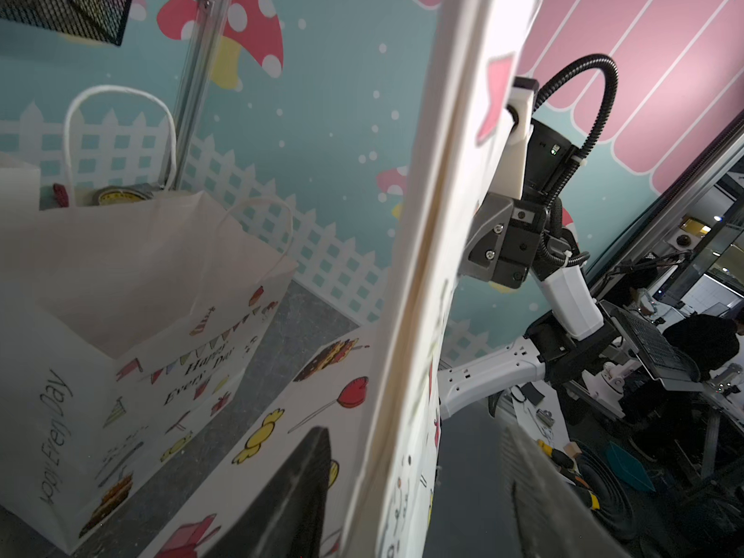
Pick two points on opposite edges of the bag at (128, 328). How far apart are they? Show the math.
True span ≈ 29.3 cm
Edge pixels: (128, 203), (128, 497)
Span in pixels = 497 − 203 = 294 px
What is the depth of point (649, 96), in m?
0.579
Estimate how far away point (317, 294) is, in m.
0.866
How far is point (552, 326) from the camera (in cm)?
49.3
